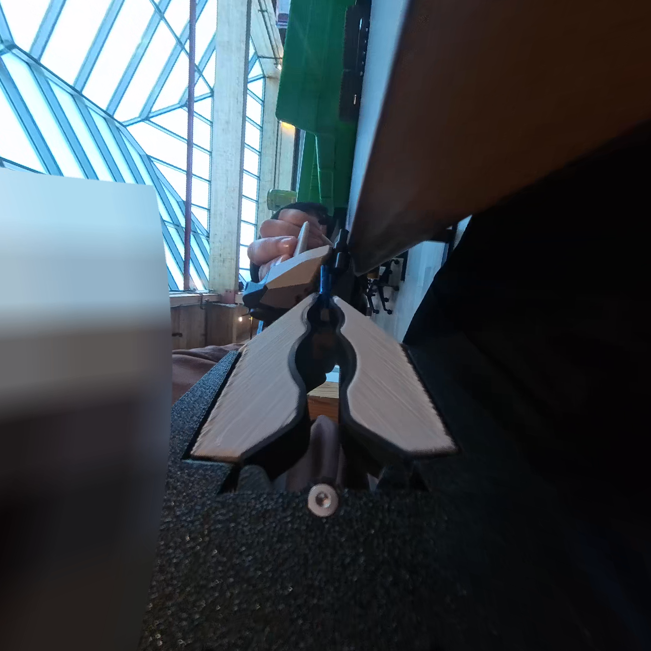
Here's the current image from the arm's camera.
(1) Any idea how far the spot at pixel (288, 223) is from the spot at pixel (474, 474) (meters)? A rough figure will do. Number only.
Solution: 0.22
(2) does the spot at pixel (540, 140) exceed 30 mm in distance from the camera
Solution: Yes
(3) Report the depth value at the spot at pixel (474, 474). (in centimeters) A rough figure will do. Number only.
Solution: 6
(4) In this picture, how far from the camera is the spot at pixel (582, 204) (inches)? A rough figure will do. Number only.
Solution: 7
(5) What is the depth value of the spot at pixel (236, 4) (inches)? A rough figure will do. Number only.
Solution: 181
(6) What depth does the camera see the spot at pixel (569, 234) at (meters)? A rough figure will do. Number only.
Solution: 0.19
